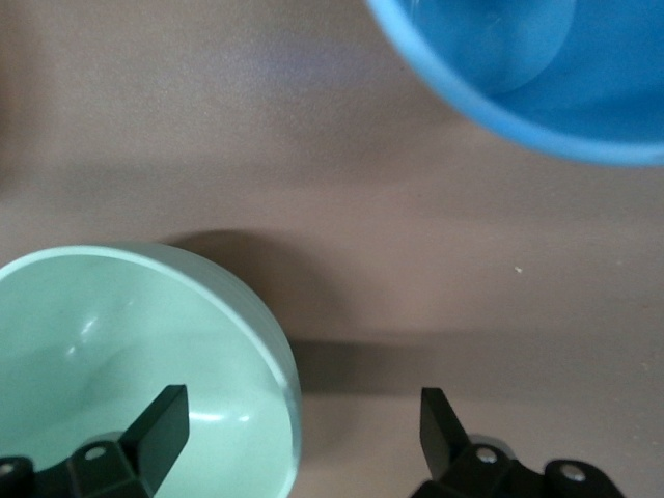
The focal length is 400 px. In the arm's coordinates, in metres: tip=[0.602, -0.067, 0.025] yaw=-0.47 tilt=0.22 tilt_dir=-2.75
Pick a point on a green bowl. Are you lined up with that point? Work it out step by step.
Green bowl: at (126, 354)
Spot straight below the gripper: (308, 396)
Gap right in the image ≈ -0.097 m
Gap up in the image ≈ 0.000 m
Image right, in the arm's axes = (cos(yaw), sin(yaw)) = (cos(-0.47), sin(-0.47)) = (0.892, -0.453)
Image up, in the arm's axes = (-sin(yaw), cos(yaw)) = (0.453, 0.892)
Move = gap right * image right + gap up * image up = -0.097 * (0.892, -0.453) + 0.000 * (0.453, 0.892) = (-0.087, 0.044) m
Target = tip + move = (0.602, -0.067) + (-0.087, 0.044) = (0.515, -0.023) m
Length of the move = sqrt((-0.087)^2 + 0.044^2) = 0.097 m
Lined up (within 0.02 m)? 0.097 >= 0.02, so no
